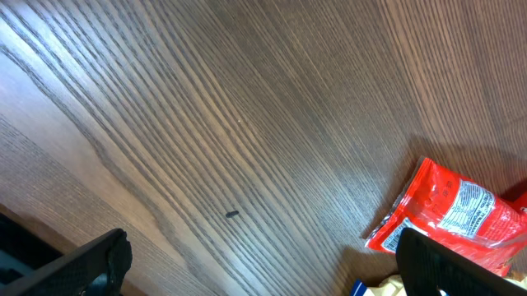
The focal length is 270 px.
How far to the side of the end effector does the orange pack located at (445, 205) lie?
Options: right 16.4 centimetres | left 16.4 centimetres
right 16.4 centimetres
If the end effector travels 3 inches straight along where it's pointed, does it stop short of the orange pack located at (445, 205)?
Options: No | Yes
Yes
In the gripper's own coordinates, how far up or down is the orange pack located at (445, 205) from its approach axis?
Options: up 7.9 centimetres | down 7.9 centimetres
down 7.9 centimetres
